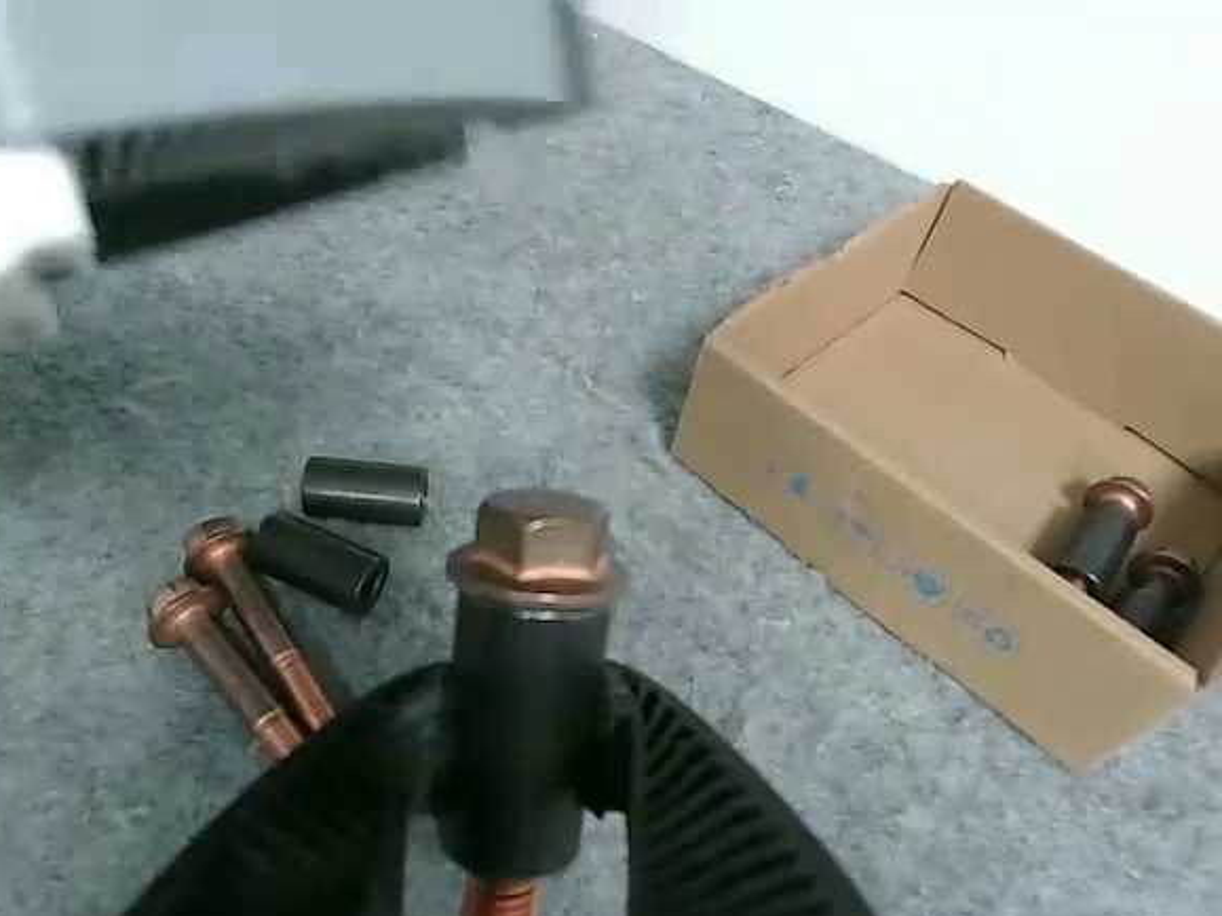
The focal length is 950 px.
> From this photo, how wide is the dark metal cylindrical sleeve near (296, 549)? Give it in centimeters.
1.7 cm wide.
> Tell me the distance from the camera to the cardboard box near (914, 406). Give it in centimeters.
The cardboard box near (914, 406) sits about 34.4 cm away.
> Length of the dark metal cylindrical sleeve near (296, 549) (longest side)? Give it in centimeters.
around 3.7 cm
